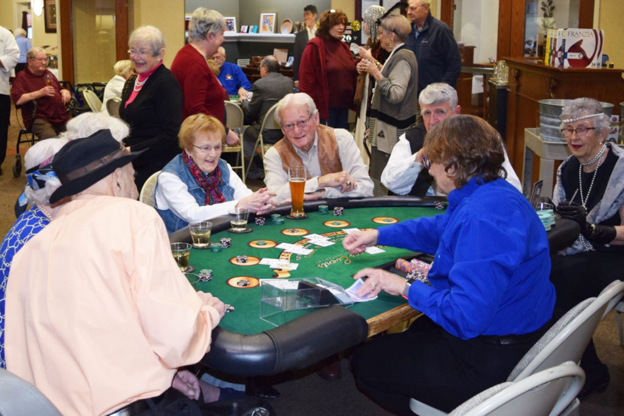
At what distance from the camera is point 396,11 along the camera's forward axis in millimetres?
6957

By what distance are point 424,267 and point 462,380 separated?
1.55ft

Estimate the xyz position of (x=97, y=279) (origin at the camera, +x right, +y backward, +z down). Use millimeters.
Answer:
(-518, -1588, 172)

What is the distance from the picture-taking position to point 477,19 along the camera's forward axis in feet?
31.1

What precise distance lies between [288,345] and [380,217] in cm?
140

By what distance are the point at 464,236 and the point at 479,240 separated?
50 mm

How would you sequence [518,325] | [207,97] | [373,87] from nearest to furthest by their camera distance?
[518,325], [207,97], [373,87]

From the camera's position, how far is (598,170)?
3.29 metres

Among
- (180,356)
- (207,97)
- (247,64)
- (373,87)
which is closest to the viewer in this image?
(180,356)

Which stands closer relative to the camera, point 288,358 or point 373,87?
point 288,358

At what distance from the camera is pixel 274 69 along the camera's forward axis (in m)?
7.34

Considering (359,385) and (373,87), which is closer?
(359,385)

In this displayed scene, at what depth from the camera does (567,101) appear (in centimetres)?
489

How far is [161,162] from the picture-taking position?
420 centimetres

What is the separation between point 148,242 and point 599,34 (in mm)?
4613

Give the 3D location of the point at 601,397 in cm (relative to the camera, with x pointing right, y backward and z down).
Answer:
(127, -289, 83)

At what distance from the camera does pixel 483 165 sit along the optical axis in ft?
6.70

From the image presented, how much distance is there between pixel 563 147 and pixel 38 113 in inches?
211

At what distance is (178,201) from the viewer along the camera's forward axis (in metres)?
2.94

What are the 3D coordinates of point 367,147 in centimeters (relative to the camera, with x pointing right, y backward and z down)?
(47, -556, -52)

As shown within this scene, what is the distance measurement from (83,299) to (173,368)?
0.30 m

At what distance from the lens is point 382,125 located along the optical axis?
16.4ft

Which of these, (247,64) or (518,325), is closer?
(518,325)
